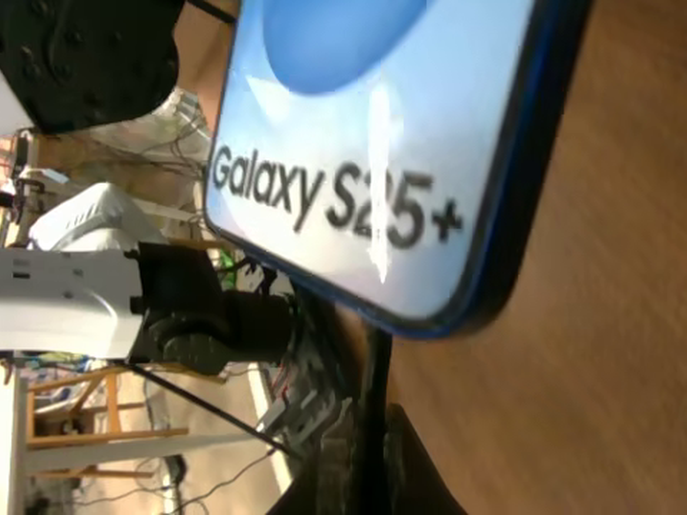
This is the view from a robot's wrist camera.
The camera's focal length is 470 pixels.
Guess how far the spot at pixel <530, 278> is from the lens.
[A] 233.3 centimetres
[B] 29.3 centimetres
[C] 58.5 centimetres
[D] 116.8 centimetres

[B]

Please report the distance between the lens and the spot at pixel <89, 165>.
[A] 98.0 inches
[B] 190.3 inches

[A]

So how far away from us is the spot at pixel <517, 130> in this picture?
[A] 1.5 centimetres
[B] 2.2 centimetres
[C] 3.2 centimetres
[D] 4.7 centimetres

[D]

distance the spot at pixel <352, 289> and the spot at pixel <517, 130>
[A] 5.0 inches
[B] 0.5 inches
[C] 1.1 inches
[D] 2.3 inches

[C]

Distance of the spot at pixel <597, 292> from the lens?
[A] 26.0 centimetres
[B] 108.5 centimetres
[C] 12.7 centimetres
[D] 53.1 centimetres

[A]

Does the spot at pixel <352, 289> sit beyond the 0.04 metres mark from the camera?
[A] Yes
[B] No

[A]

